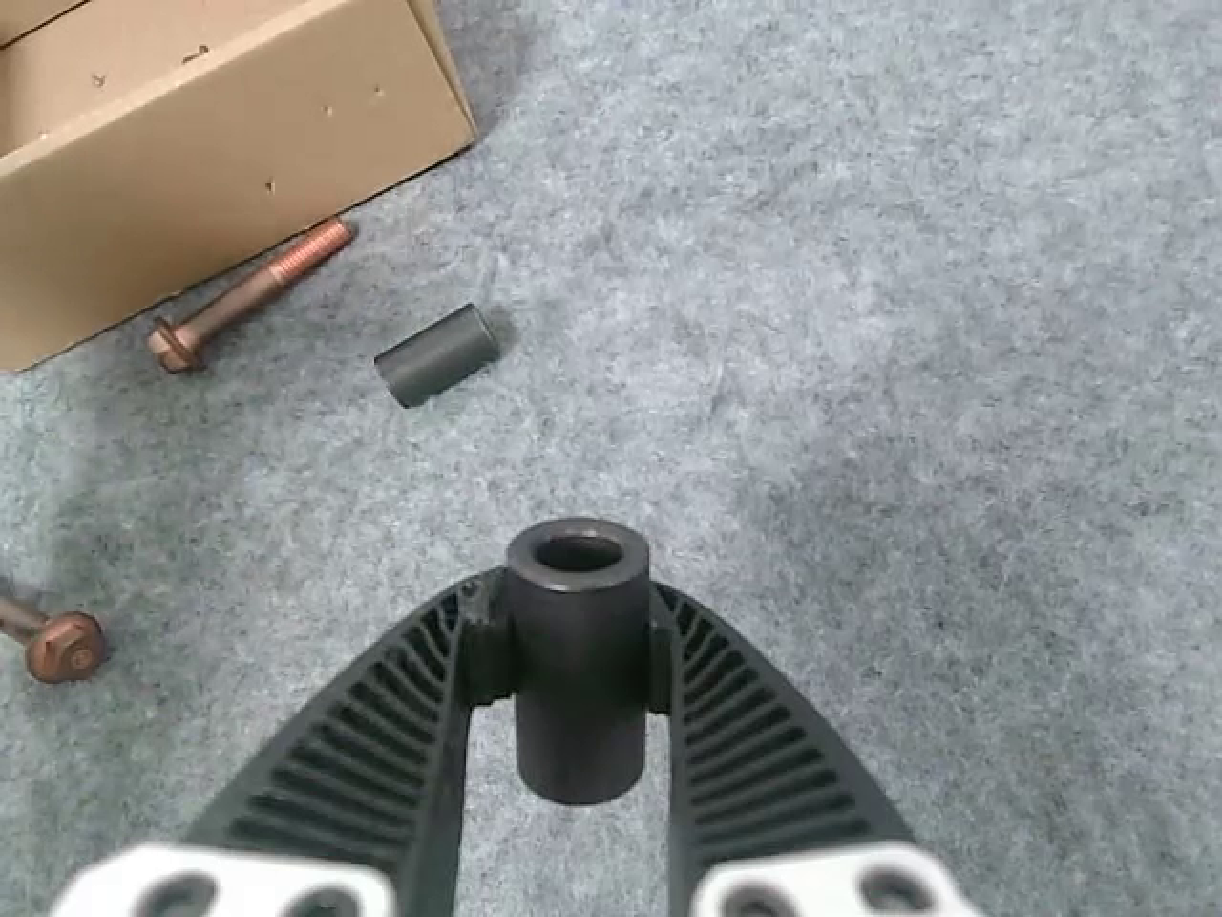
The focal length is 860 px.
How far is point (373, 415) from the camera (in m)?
0.27
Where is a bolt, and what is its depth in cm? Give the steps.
Position in the image: (176, 344)
Opposite edges: (154, 357), (344, 246)
Span in the image = √((344 - 154)² + (357 - 246)²) = 220 px
Actual span ≈ 7.0 cm
Distance from the camera = focal length · actual span / span in the image = 860 · 7.0 / 220 = 27.4 cm
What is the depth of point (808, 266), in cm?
25.7
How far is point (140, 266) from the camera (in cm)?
28.5
